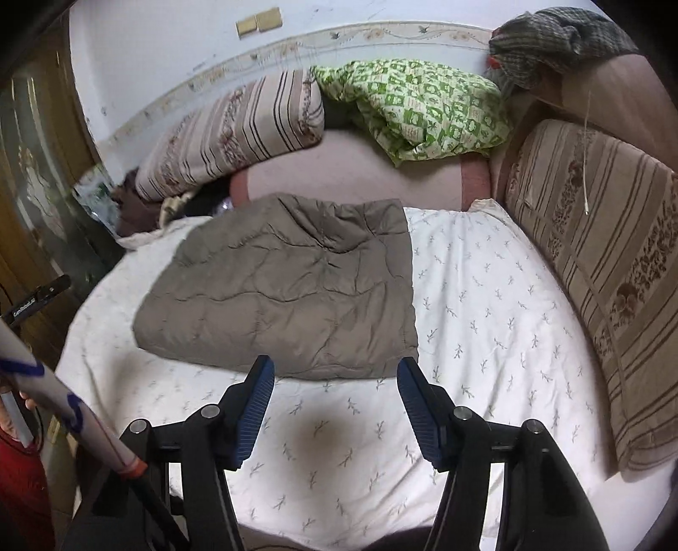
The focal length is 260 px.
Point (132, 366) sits 16.3 in from the camera.
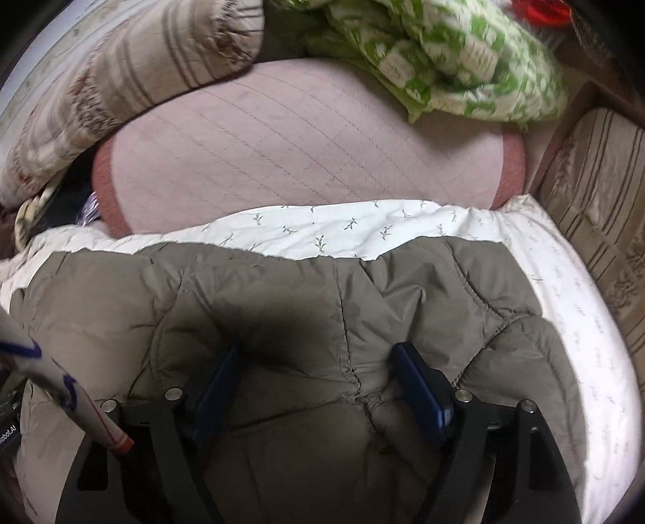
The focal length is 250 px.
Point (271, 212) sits 12.4 in from the camera.
